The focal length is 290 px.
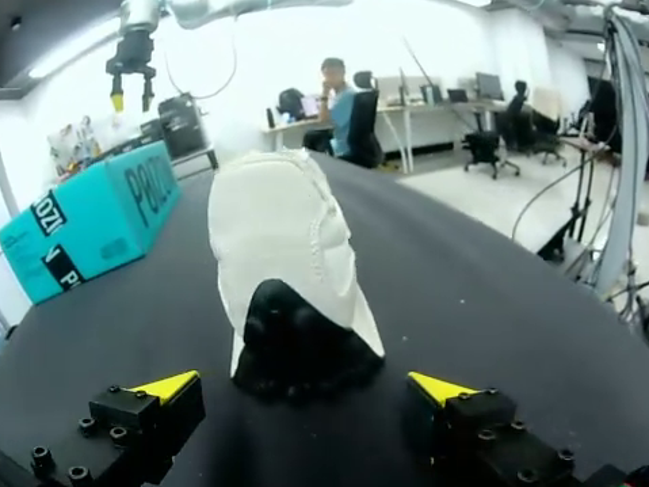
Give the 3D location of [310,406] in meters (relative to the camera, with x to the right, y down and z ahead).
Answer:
(-0.006, 0.087, 0.135)

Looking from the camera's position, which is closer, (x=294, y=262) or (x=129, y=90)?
(x=294, y=262)

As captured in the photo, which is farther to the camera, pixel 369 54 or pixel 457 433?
pixel 369 54

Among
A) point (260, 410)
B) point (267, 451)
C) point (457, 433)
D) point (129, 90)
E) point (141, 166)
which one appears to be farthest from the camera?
point (129, 90)

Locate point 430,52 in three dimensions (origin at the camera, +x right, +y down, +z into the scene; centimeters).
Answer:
(147.9, -264.1, 309.8)

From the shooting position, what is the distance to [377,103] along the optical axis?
2027 millimetres

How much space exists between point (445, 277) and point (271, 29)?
3444 mm

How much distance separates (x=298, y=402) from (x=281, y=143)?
282.9 centimetres

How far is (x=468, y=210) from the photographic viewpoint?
6.688 feet

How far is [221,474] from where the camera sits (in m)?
0.101

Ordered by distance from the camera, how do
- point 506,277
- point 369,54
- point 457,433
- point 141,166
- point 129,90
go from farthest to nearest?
point 369,54 → point 129,90 → point 141,166 → point 506,277 → point 457,433

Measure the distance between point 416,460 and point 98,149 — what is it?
333.0 centimetres

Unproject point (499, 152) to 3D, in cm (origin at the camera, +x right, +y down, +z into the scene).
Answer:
(189.3, -101.3, 257.4)

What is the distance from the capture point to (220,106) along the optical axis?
107.48 inches

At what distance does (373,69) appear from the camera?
3.049m

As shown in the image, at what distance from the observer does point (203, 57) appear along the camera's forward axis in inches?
96.00

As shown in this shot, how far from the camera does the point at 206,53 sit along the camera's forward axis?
243.1cm

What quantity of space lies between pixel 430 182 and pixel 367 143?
2.984 feet

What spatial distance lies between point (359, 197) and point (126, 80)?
10.788 feet

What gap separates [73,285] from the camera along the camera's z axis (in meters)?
0.328

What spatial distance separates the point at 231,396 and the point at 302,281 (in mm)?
92

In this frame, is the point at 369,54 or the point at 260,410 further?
the point at 369,54

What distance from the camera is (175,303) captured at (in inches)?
9.56
